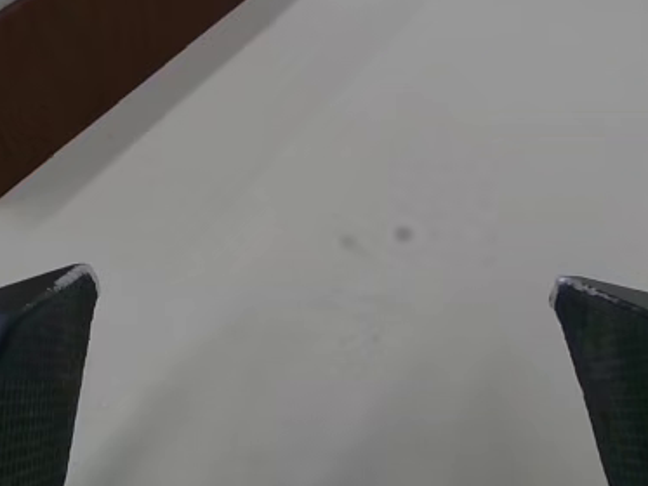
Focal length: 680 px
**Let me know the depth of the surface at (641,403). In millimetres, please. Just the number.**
83

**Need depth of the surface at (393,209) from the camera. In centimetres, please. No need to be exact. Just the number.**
19

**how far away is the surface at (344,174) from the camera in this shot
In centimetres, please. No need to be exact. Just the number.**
20

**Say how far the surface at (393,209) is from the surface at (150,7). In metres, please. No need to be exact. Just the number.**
0.12

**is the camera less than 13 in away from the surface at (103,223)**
Yes.

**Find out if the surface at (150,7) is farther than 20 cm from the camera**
Yes.

